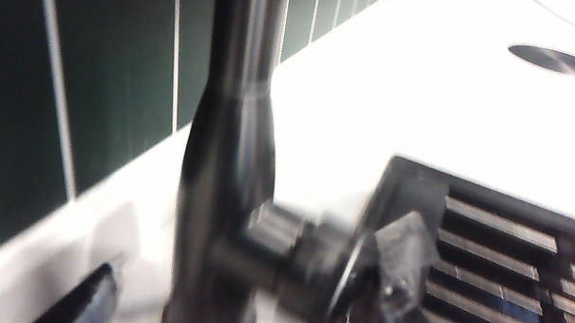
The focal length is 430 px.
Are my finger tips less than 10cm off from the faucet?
yes
